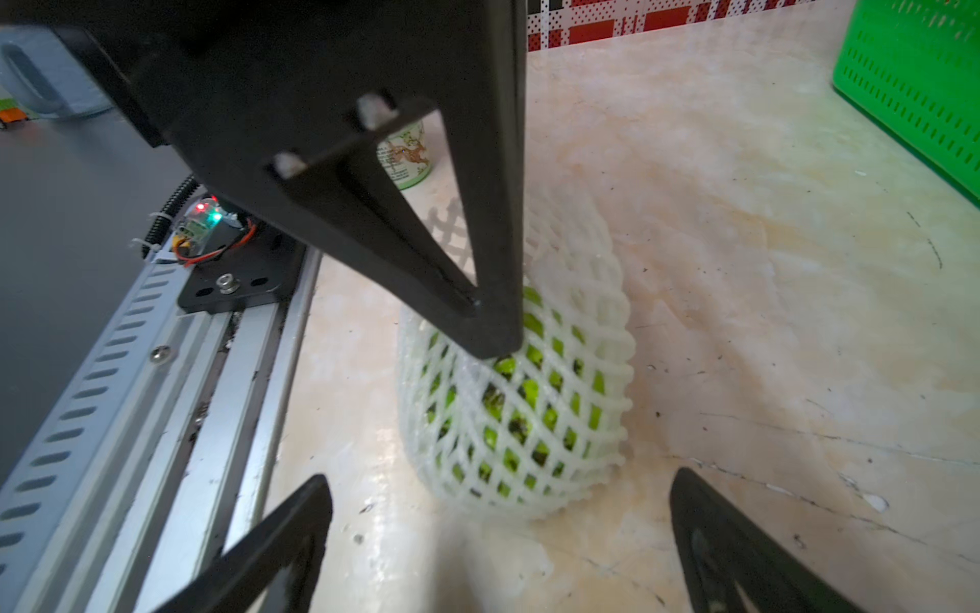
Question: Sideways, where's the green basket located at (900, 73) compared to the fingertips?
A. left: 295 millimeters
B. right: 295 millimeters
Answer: B.

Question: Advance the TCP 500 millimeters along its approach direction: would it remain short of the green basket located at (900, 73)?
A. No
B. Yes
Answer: A.

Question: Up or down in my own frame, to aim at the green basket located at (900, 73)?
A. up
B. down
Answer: A.

